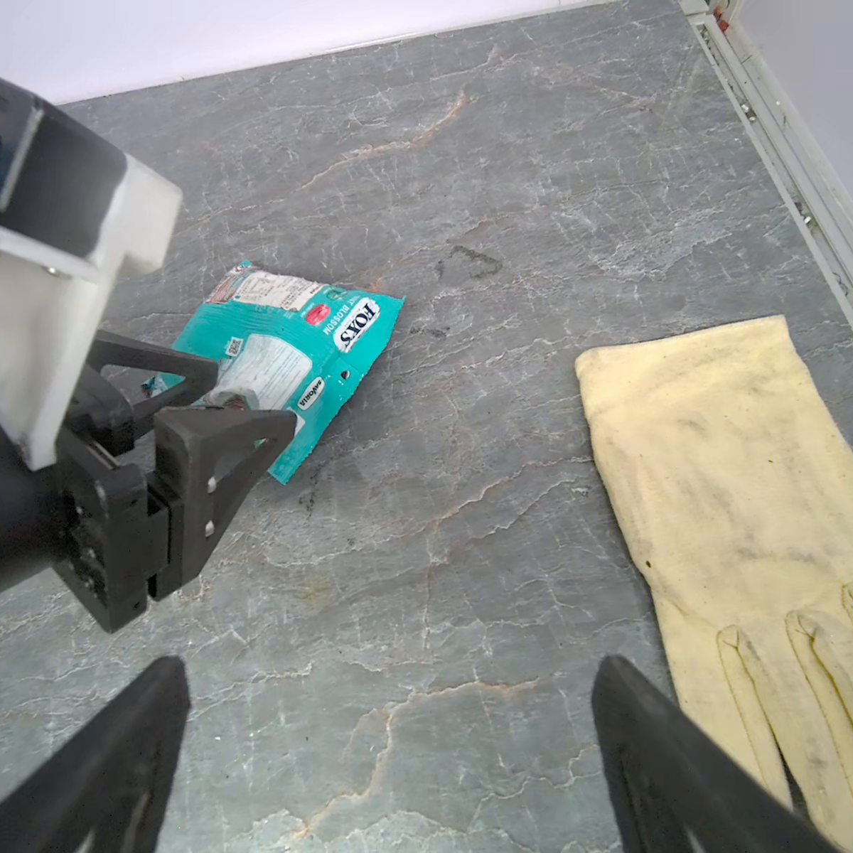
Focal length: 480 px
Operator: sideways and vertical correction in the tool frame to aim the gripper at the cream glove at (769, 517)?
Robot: right: 206 millimeters / down: 76 millimeters
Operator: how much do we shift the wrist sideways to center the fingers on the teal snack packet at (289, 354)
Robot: left: 56 millimeters
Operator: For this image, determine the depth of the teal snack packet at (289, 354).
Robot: 287 millimeters
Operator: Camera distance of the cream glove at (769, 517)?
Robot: 256 millimeters
